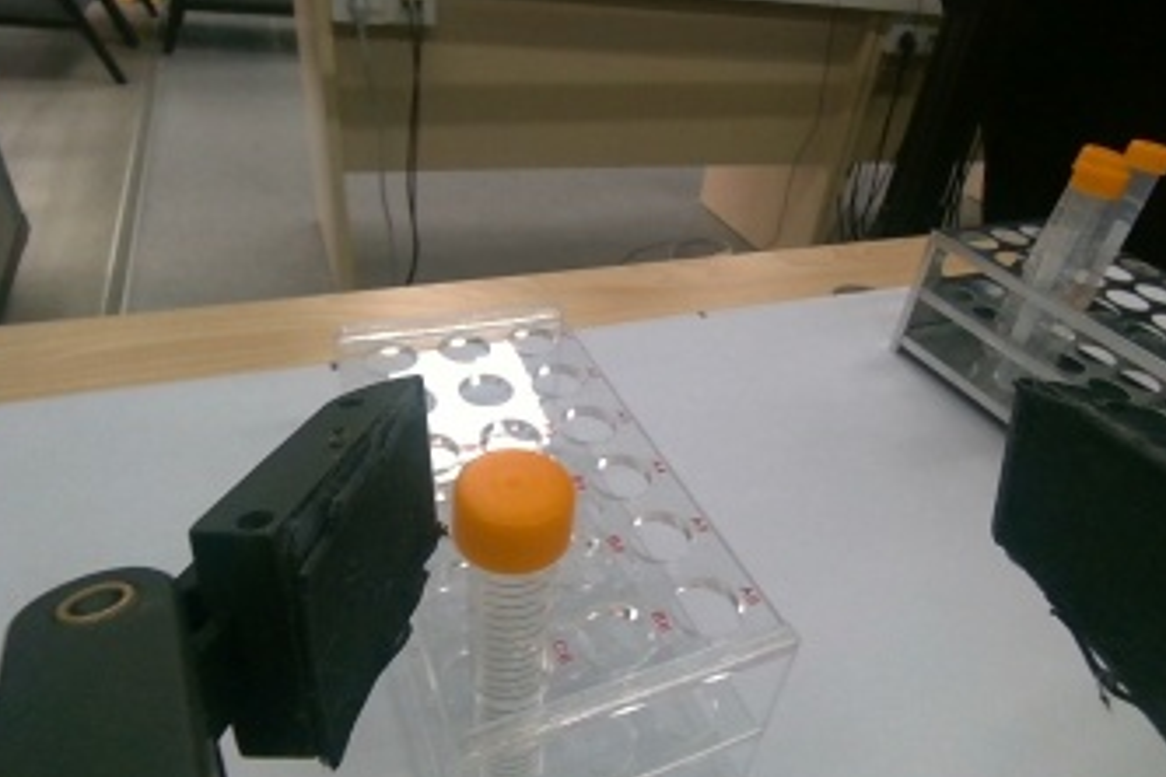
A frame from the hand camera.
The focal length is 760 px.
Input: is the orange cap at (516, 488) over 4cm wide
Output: no
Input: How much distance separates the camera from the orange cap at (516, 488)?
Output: 12.9cm
